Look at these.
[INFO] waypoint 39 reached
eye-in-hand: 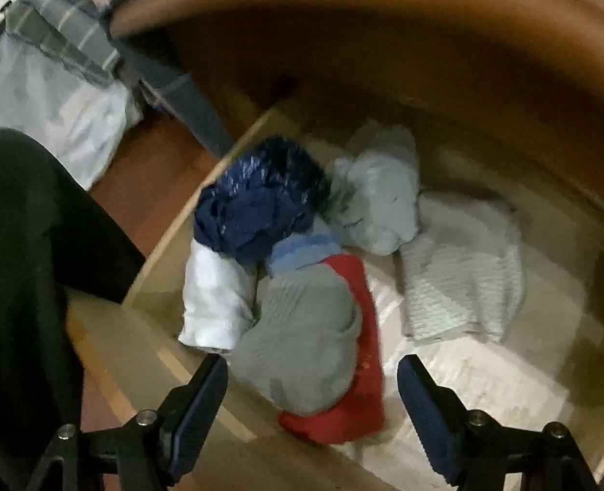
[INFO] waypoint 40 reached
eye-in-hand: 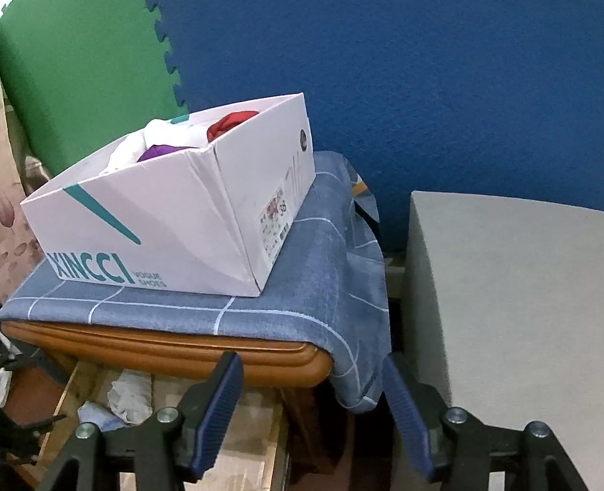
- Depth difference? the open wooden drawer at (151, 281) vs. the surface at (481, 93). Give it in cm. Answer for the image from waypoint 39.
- Approximately 13.7 cm.
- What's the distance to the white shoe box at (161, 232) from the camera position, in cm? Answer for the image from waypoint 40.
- Approximately 19.0 cm.
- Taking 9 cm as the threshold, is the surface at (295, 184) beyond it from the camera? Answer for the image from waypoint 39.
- Yes.
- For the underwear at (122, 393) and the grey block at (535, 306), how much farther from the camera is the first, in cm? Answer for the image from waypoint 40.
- Approximately 16.1 cm.
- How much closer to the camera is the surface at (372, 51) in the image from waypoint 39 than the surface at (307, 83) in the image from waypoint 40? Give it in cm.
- 35.2 cm.
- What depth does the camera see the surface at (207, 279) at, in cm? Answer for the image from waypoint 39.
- Approximately 19.5 cm.
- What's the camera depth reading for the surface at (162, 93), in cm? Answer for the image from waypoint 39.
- Approximately 23.3 cm.
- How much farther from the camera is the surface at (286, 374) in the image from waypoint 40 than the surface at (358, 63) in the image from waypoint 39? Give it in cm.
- 6.6 cm.
